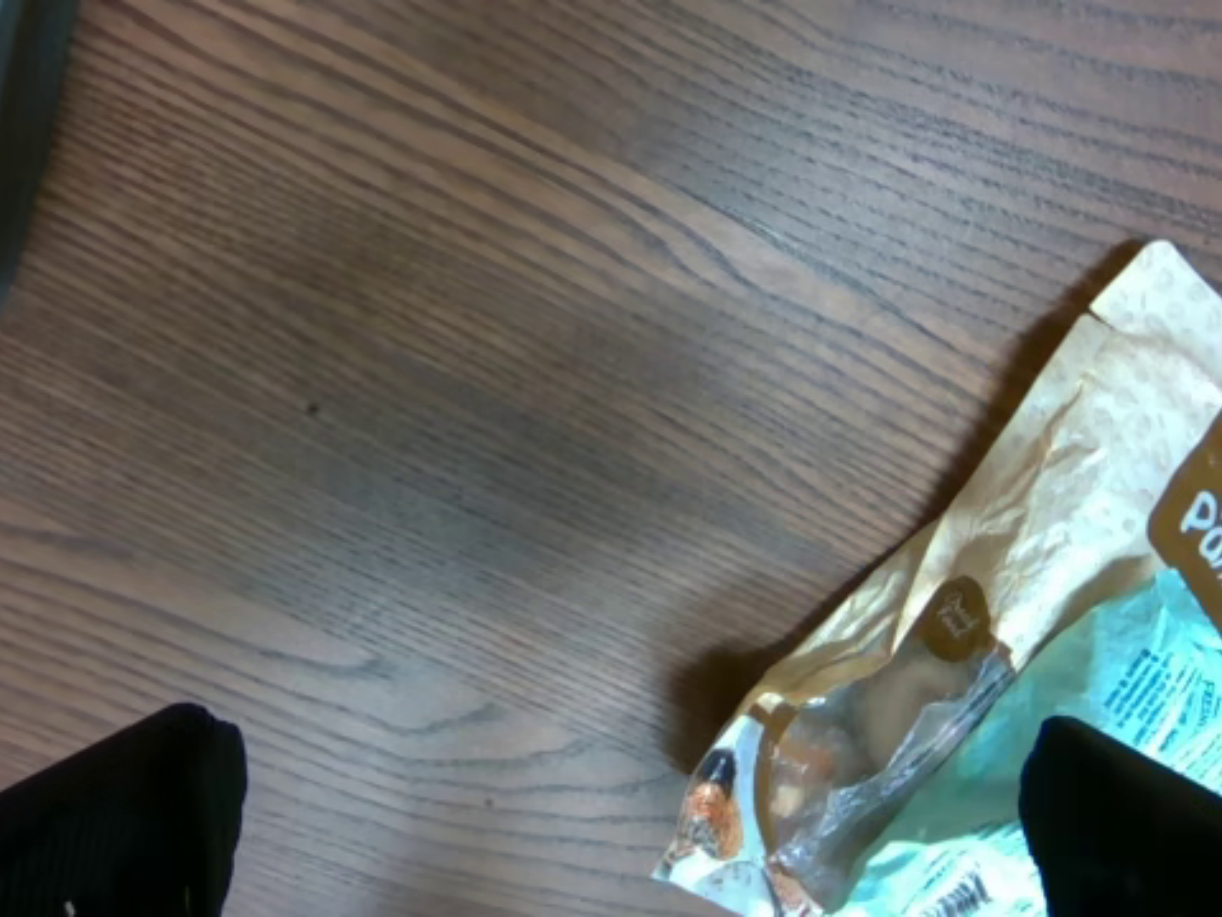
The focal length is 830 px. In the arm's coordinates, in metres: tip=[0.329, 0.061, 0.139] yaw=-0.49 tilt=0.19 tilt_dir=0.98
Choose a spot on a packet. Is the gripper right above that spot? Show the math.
Packet: pixel (1167, 462)
Spot straight below the gripper: (609, 444)
Gap right in the image ≈ 0.148 m
Gap up in the image ≈ 0.002 m
Image right, in the arm's axes = (cos(yaw), sin(yaw)) = (cos(-0.49), sin(-0.49)) = (0.882, -0.471)
Image up, in the arm's axes = (-sin(yaw), cos(yaw)) = (0.471, 0.882)
Move = gap right × image right + gap up × image up = 0.148 × (0.882, -0.471) + 0.002 × (0.471, 0.882) = (0.131, -0.068) m
New position = tip + move = (0.329, 0.061) + (0.131, -0.068) = (0.460, -0.007) m
Distance to move = √(0.131² + (-0.068)²) = 0.148 m
Lined up (within 0.02 m)? 0.148 ≥ 0.02, so no
